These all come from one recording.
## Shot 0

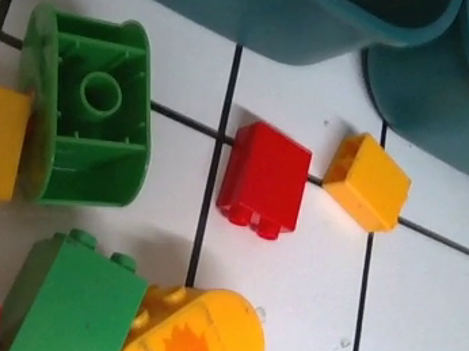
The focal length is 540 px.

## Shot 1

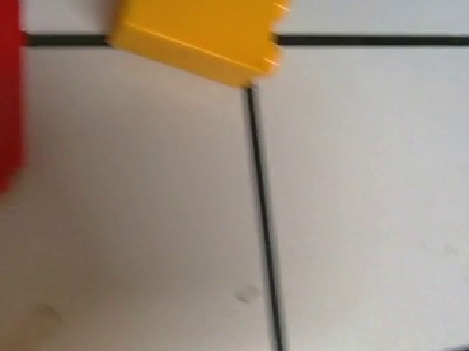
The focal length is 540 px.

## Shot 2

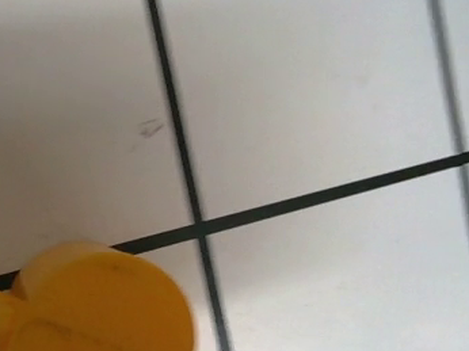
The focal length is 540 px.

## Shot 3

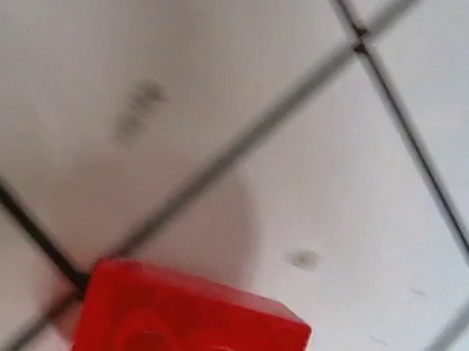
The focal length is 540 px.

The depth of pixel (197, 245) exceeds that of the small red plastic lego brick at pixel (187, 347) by 1 inch.
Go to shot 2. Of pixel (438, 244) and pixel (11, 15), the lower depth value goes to pixel (11, 15).
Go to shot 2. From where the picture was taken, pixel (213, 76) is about 6 inches away.
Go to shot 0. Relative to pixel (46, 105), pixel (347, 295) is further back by 5 inches.
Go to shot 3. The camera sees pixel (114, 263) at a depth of 5 inches.
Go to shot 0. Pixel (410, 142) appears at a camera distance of 12 inches.
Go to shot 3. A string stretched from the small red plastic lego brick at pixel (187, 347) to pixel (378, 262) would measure 3 inches.
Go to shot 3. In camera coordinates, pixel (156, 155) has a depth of 5 inches.
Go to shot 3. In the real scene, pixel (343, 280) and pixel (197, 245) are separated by 2 inches, point to point.
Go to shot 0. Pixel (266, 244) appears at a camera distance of 9 inches.
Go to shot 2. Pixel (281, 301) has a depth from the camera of 6 inches.
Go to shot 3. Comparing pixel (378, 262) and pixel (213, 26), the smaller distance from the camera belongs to pixel (213, 26).
